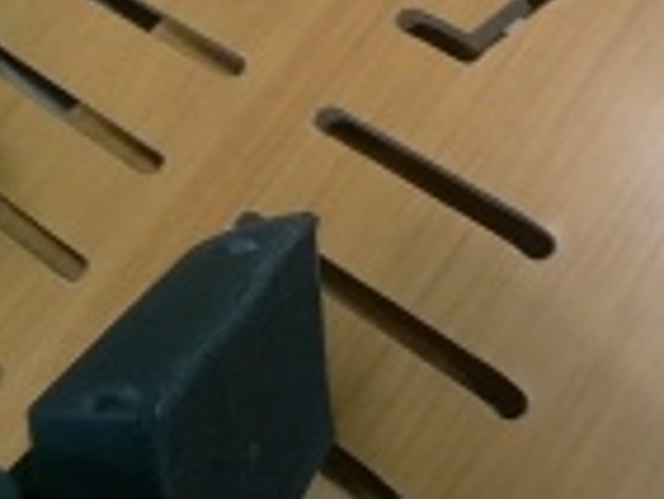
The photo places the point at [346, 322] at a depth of 10.5 cm.
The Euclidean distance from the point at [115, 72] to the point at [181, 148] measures 1.6 cm.
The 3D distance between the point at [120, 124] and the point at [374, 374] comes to 4.6 cm.
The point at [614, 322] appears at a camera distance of 9.3 cm.
